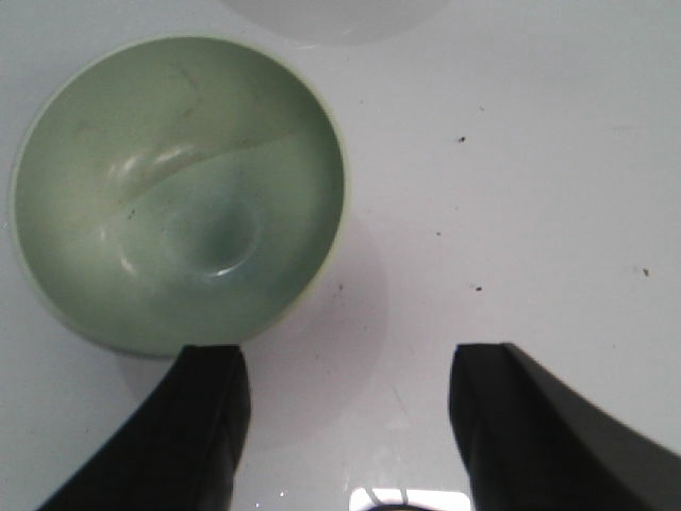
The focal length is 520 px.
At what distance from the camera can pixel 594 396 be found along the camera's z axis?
0.260 metres

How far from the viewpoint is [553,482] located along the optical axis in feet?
0.254

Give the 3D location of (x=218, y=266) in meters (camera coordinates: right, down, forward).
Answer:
(-0.060, 0.012, 0.266)

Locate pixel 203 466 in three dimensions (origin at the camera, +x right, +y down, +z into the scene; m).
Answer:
(-0.020, 0.034, 0.080)

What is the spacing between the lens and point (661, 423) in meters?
0.258

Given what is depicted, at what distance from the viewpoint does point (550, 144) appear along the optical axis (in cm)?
29.3

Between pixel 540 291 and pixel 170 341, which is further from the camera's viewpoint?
pixel 540 291

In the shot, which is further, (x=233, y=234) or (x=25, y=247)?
(x=233, y=234)

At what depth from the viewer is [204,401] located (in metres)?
0.093

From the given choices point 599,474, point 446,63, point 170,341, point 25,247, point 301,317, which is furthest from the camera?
point 446,63

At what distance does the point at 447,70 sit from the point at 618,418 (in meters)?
0.202

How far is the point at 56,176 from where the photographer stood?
0.237 meters

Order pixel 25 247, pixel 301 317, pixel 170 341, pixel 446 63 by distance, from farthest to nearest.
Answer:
pixel 446 63
pixel 301 317
pixel 170 341
pixel 25 247

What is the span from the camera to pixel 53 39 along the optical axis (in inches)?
11.50

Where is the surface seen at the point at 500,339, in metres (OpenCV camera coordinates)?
(0.082, 0.048, 0.264)

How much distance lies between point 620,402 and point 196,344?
0.207 metres

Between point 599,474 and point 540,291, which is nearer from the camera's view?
point 599,474

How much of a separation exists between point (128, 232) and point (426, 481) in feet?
0.620

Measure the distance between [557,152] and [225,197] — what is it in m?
0.183

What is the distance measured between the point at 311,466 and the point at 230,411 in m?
0.164

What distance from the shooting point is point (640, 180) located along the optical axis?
291 millimetres

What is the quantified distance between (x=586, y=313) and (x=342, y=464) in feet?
0.473

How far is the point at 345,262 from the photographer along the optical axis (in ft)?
0.886
